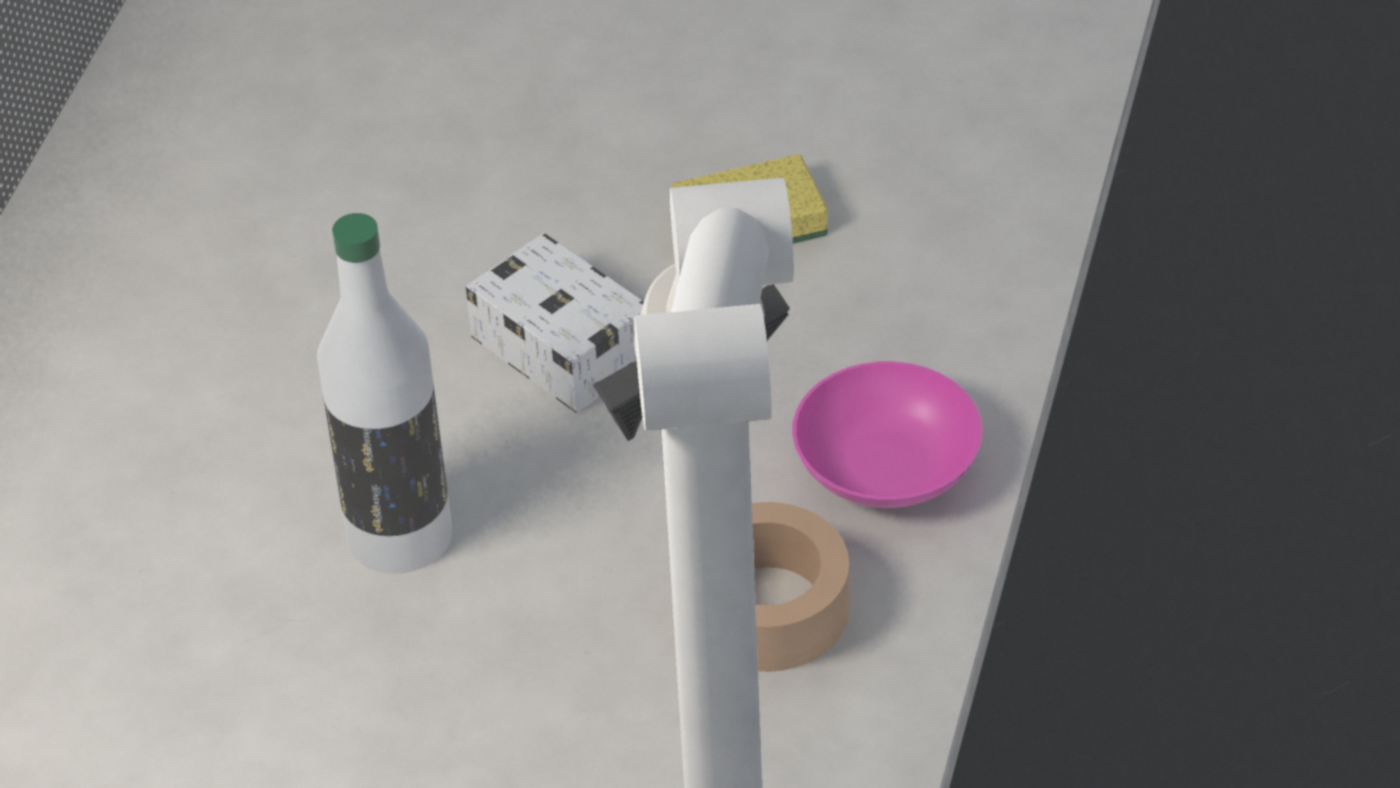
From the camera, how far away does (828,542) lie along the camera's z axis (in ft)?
7.937

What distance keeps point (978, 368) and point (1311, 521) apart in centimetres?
95.8

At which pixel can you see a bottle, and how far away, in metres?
(382, 414), 2.360 metres

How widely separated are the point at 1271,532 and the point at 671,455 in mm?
1798

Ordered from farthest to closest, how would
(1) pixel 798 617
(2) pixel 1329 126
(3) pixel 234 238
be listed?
(2) pixel 1329 126, (3) pixel 234 238, (1) pixel 798 617

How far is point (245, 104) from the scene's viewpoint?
283.4cm

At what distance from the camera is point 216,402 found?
2601mm

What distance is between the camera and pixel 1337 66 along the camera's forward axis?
3.929m

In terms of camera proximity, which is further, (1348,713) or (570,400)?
(1348,713)

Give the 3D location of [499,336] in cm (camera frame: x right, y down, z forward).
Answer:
(-15.0, -4.3, 260.3)

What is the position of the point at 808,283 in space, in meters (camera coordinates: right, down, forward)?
(0.083, -0.084, 2.667)

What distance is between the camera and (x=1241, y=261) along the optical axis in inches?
146.30

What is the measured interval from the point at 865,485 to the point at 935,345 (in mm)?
155

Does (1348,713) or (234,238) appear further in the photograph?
(1348,713)

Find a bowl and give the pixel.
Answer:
(887, 433)

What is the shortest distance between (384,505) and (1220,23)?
72.11 inches

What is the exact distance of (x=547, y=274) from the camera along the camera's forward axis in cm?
260.4

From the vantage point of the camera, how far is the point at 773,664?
2.397 metres

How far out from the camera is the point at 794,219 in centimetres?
267.8
